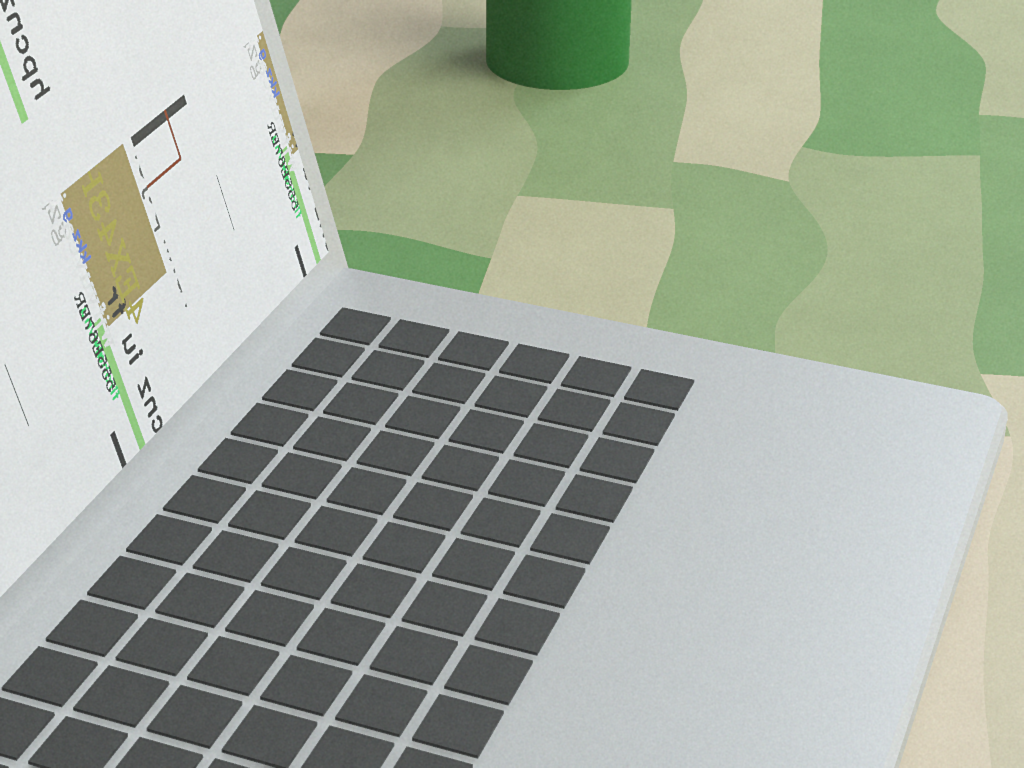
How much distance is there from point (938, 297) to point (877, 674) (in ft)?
0.671

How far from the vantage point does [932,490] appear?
54.7cm

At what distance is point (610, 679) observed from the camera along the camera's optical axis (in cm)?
48.2

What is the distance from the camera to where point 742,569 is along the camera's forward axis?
1.698 feet

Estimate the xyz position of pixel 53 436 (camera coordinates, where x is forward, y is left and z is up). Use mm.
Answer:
(511, 114, -13)

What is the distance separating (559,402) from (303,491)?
81mm

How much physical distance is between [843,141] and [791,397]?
0.197m

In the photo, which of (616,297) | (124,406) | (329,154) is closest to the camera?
(124,406)

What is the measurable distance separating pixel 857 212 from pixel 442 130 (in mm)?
157

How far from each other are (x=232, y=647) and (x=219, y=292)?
0.422ft

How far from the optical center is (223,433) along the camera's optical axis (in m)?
0.567

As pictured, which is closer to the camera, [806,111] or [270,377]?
[270,377]

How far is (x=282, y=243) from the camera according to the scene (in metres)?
0.612

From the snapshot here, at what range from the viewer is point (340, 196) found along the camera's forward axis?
2.340ft

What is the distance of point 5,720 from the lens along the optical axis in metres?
0.466

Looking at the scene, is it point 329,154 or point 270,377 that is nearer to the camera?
point 270,377

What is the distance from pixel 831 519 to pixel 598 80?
30.2 cm

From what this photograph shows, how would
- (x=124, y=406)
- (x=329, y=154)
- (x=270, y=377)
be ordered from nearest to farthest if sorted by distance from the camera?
(x=124, y=406)
(x=270, y=377)
(x=329, y=154)

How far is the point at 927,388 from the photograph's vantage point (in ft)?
1.935

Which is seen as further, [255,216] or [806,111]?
[806,111]

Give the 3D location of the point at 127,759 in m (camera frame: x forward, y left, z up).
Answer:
(0.456, 0.085, -0.083)

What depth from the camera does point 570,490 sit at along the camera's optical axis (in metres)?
0.544

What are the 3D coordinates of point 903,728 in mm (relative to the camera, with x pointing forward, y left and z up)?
(470, -89, -79)
